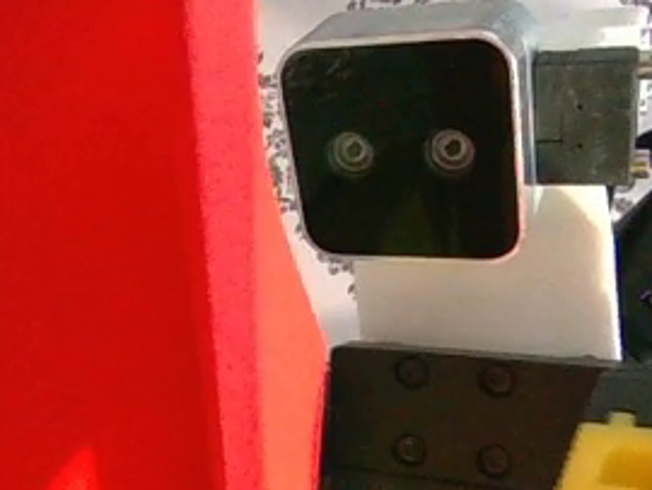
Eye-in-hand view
The picture puts the spot at (455,416) at a depth of 7 inches.
The spot at (561,59) and the spot at (353,375) are 3 inches apart.
In camera coordinates, the spot at (363,457) has a depth of 7 inches.
The distance from the camera to the spot at (561,59) is 6 inches.
In camera coordinates, the spot at (358,385) has a depth of 7 inches.
The distance between the camera and the spot at (317,6) comes out to 27 inches.
